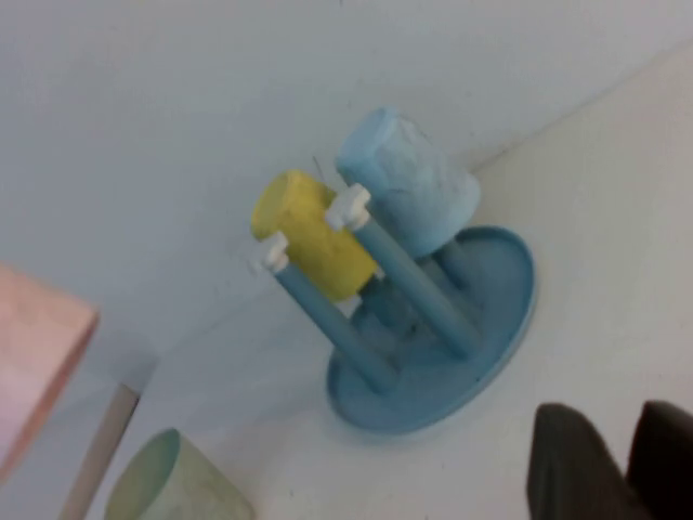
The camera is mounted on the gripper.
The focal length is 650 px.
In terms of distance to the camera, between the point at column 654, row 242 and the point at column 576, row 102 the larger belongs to the point at column 576, row 102.
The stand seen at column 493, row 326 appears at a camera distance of 393 millimeters.
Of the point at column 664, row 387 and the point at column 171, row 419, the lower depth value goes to the point at column 664, row 387.
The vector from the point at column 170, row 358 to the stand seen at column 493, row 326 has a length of 354 millimeters.
